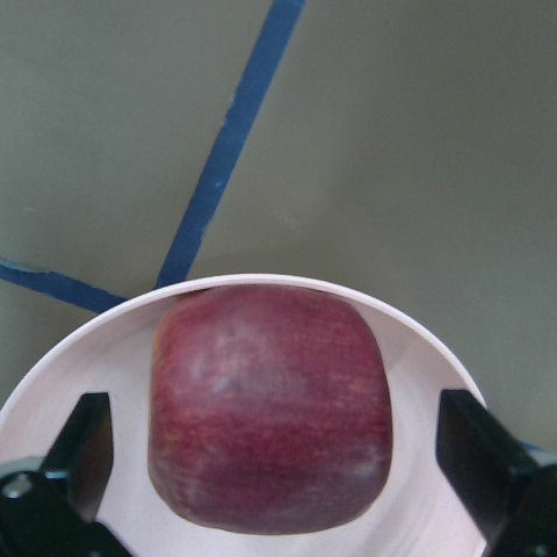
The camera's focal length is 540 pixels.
The physical width of the dark red apple located at <272, 414> comes out to 0.063 metres.
Given the dark red apple located at <272, 414> and the plate located at <416, 519>, the farther one from the lens is the plate.
